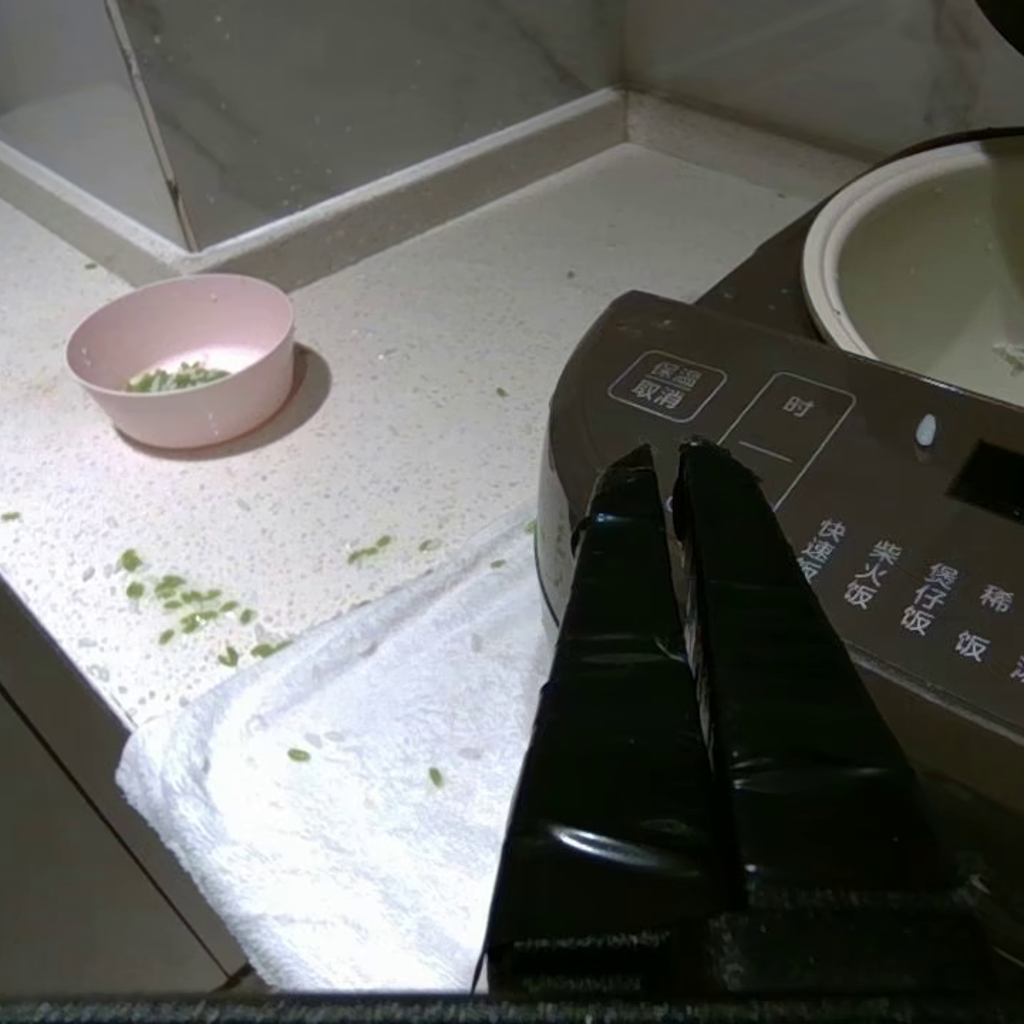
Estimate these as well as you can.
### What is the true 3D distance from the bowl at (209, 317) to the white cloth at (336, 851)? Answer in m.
about 0.358 metres

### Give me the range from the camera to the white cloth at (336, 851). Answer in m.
about 0.323 metres

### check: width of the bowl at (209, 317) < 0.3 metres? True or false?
true

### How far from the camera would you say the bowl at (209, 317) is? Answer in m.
about 0.546 metres

